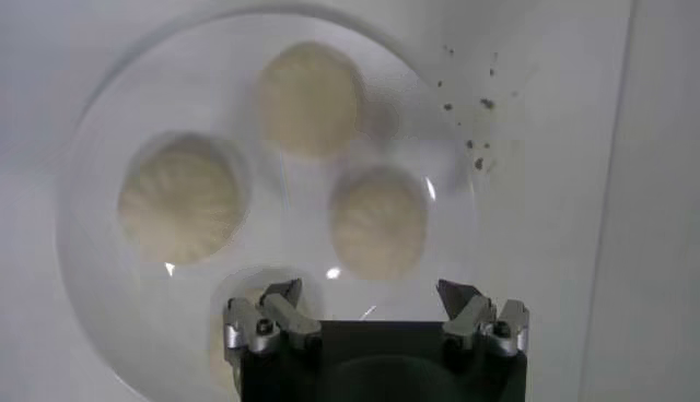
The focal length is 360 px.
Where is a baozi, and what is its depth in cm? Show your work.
Pixel: (377, 219)
Opposite edges: (378, 166), (378, 279)
Apparent size = 279 - 166 = 113 px
Real size ~ 9.9 cm
Depth = focal length * real size / apparent size = 360 * 9.9 / 113 = 31.5 cm
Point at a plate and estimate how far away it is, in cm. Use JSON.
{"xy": [111, 306], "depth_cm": 26.9}
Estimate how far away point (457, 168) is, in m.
0.31
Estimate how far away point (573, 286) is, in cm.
36.9
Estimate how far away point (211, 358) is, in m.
0.29
